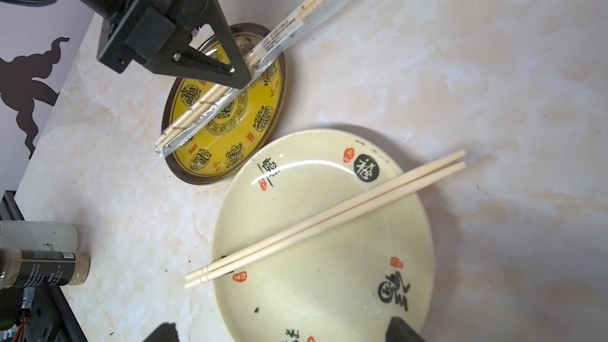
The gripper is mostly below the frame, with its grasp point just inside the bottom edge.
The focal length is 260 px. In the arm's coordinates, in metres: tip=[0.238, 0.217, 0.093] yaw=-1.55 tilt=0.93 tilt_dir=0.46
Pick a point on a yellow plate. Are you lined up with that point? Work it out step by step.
Yellow plate: at (239, 130)
Spot straight below the gripper: (347, 318)
Offset right in the image ≈ -0.087 m
Offset up in the image ≈ 0.142 m
Image right, in the arm's axes = (cos(yaw), sin(yaw)) = (cos(-1.55), sin(-1.55)) = (0.021, -1.000)
Image up, in the arm's axes = (-sin(yaw), cos(yaw)) = (1.000, 0.021)
Move = offset right * image right + offset up * image up = -0.087 * (0.021, -1.000) + 0.142 * (1.000, 0.021) = (0.140, 0.090) m
Goal = tip + move = (0.238, 0.217) + (0.140, 0.090) = (0.378, 0.307) m
Length of the move = sqrt(0.140^2 + 0.090^2) = 0.166 m
Lined up (within 0.02 m)? 0.166 >= 0.02, so no
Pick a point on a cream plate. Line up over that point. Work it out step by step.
Cream plate: at (309, 305)
Spot straight below the gripper: (347, 318)
Offset right in the image ≈ -0.025 m
Offset up in the image ≈ 0.006 m
Image right, in the arm's axes = (cos(yaw), sin(yaw)) = (cos(-1.55), sin(-1.55)) = (0.021, -1.000)
Image up, in the arm's axes = (-sin(yaw), cos(yaw)) = (1.000, 0.021)
Move = offset right * image right + offset up * image up = -0.025 * (0.021, -1.000) + 0.006 * (1.000, 0.021) = (0.005, 0.025) m
Goal = tip + move = (0.238, 0.217) + (0.005, 0.025) = (0.243, 0.242) m
Length of the move = sqrt(0.005^2 + 0.025^2) = 0.025 m
Lined up before moving (within 0.02 m)? 0.025 >= 0.02, so no
